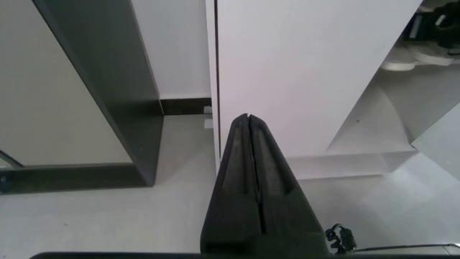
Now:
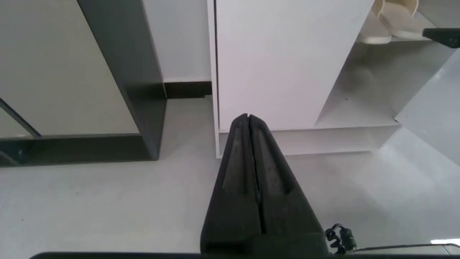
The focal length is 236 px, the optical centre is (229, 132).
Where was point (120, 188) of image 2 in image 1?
[112, 218]
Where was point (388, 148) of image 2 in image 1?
[401, 171]
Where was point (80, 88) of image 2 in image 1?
[63, 120]
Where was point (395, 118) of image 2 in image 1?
[412, 143]
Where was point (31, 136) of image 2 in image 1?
[11, 167]
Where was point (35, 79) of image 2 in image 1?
[10, 112]
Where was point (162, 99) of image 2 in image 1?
[159, 116]
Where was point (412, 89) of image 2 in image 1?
[433, 115]
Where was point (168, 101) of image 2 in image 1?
[165, 118]
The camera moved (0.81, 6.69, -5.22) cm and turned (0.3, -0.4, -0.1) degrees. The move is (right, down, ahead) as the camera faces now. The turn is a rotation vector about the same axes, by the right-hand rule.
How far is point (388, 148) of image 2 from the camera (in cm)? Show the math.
In image 1: (401, 171)
Lens distortion: small
Without the rotation = (401, 171) rotated by (-0.3, 0.4, 0.1) degrees = (404, 173)
Parallax in y = 173 - 148 = 25 px
Pixels from centre = 173 - 132 = 41 px
Depth = (focal length × move down - pixels from centre × move ahead) / parallax = (236 × 6.69 - 41 × (-5.22)) / 25 = (1578.84 - (-214.02)) / 25 = 1792.86 / 25 = 71.7 cm
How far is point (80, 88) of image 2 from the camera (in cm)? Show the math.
In image 1: (63, 120)
Lens distortion: small
Without the rotation = (63, 120) rotated by (-0.3, 0.4, 0.1) degrees = (66, 121)
Parallax in y = 121 - 88 = 33 px
Pixels from centre = 121 - 132 = -11 px
Depth = (focal length × move down - pixels from centre × move ahead) / parallax = (236 × 6.69 - (-11) × (-5.22)) / 33 = (1578.84 - 57.42) / 33 = 1521.42 / 33 = 46.1 cm
